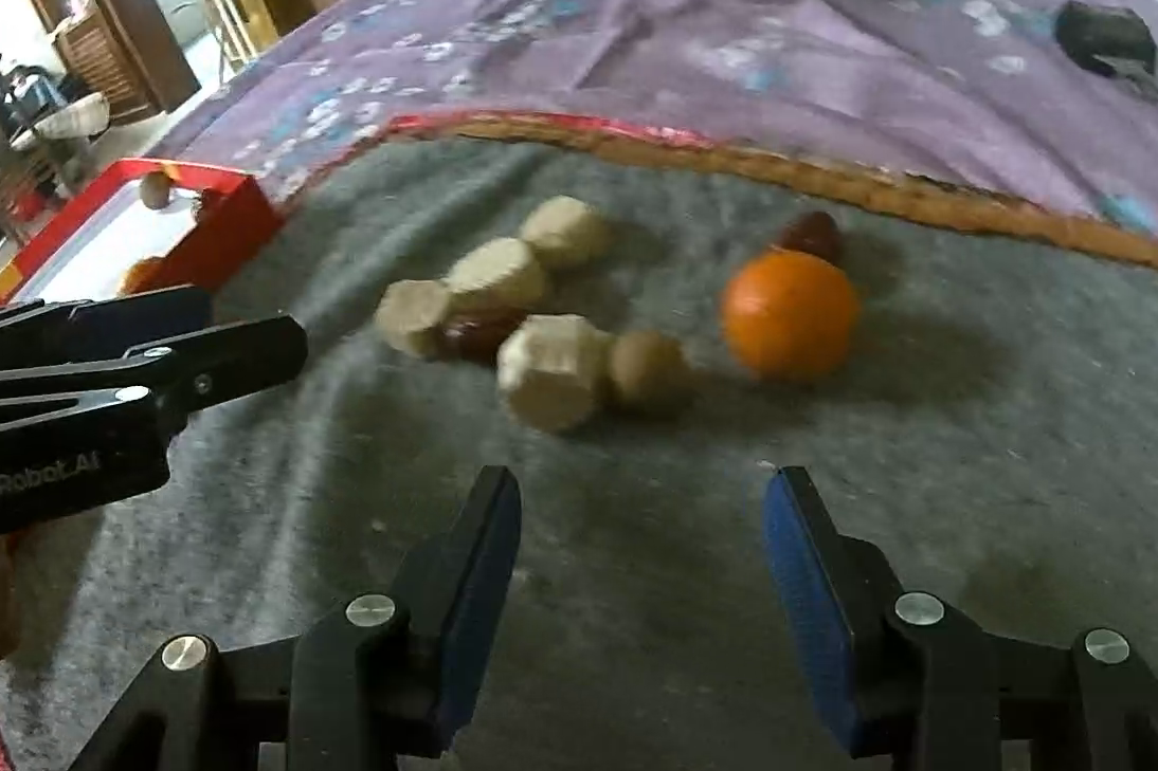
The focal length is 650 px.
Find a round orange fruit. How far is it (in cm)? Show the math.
Pixel: (791, 313)
Opposite edges: (721, 301), (854, 332)
Apparent size = sqrt((854 - 721)^2 + (332 - 301)^2) = 137 px
True size ≈ 3.4 cm
Distance = focal length * true size / apparent size = 650 * 3.4 / 137 = 16.1 cm
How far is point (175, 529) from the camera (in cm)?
17.0
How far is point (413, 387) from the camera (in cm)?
19.6
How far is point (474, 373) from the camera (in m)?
0.20
